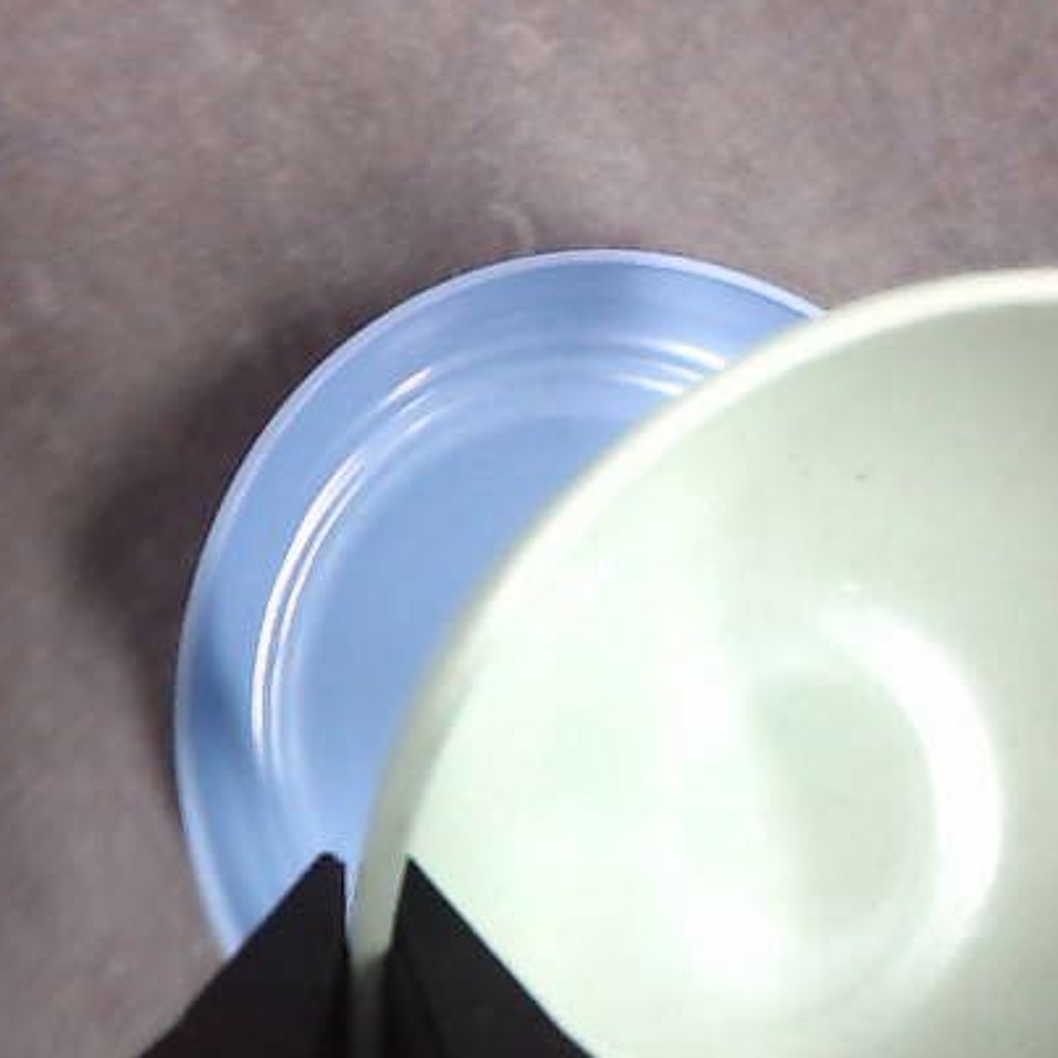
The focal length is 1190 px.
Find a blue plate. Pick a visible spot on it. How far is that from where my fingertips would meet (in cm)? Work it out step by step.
Where the fingertips would meet: pixel (375, 889), depth ≈ 12.3 cm
Blue plate: pixel (460, 410), depth ≈ 26.7 cm
Ahead = object depth - fingertip depth = 26.7 - 12.3 = 14.4 cm
Right of the fingertips ≈ 2.0 cm
Down from the fingertips ≈ -7.3 cm
Straight-line distance = √(ahead² + right² + down²) = √(14.4² + 2.0² + (-7.3)²) = 16.3 cm
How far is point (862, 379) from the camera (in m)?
0.125
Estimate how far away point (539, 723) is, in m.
0.145
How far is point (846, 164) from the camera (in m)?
0.312
